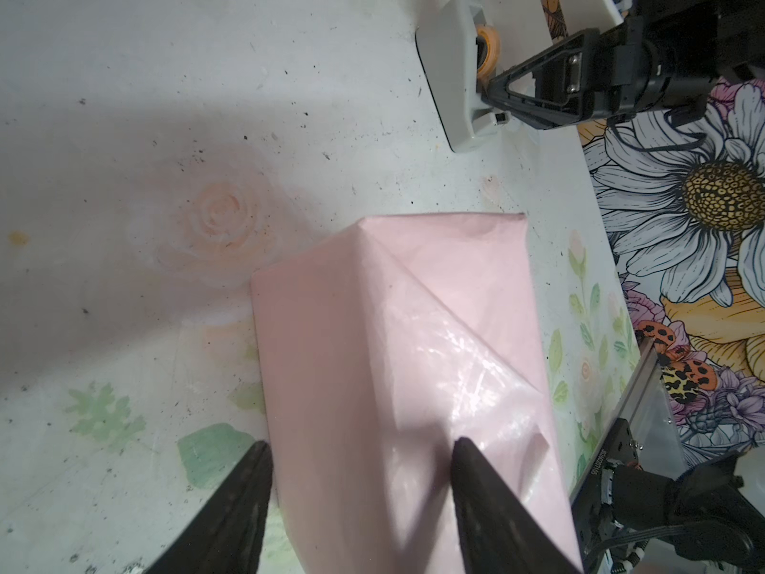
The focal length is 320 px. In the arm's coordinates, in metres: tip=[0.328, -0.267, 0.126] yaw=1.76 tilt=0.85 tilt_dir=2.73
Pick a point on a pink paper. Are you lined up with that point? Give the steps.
Pink paper: pixel (398, 331)
Where the gripper would land, going straight down: (360, 462)
Gap right in the image ≈ 0.000 m
Gap up in the image ≈ 0.035 m
Image right, in the arm's axes = (cos(yaw), sin(yaw)) = (cos(1.76), sin(1.76)) = (-0.188, 0.982)
Image up, in the arm's axes = (-sin(yaw), cos(yaw)) = (-0.982, -0.188)
Move = gap right × image right + gap up × image up = 0.000 × (-0.188, 0.982) + 0.035 × (-0.982, -0.188) = (-0.034, -0.007) m
Goal = tip + move = (0.328, -0.267) + (-0.034, -0.007) = (0.294, -0.274) m
Distance to move = √((-0.034)² + (-0.007)²) = 0.035 m
Lined up (within 0.02 m)? 0.035 ≥ 0.02, so no
